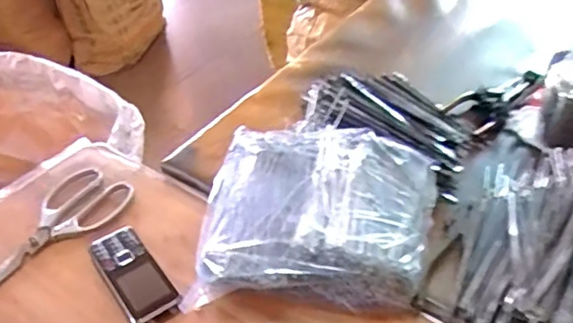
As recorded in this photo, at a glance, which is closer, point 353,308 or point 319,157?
point 353,308

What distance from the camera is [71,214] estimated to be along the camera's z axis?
65.5 cm

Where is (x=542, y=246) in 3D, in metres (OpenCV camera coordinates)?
(0.236, 0.078, 0.524)

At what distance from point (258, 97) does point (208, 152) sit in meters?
0.132

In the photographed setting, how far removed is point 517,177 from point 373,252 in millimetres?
252

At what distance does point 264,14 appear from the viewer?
1.889 metres

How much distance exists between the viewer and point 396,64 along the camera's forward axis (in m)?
0.864

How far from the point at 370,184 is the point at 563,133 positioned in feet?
0.903

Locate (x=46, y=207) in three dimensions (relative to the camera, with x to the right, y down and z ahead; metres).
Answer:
(-0.277, 0.053, 0.665)

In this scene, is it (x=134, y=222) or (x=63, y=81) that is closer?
(x=134, y=222)

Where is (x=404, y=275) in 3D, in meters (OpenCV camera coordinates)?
(0.107, 0.104, 0.519)

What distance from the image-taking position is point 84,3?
174.5 centimetres

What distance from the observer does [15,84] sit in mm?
967

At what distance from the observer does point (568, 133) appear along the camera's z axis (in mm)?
678

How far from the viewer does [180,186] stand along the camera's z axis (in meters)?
0.694

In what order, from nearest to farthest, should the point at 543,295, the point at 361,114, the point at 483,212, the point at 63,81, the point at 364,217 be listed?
the point at 543,295
the point at 364,217
the point at 483,212
the point at 361,114
the point at 63,81

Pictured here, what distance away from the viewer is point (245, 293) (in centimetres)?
56.1

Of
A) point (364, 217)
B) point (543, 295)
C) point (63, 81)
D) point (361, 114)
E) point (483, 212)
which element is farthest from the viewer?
point (63, 81)

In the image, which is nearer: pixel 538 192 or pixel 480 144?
pixel 538 192

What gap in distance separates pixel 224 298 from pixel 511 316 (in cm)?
26.2

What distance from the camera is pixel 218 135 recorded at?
749mm

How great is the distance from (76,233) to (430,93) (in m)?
0.491

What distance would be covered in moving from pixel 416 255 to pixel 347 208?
80 mm
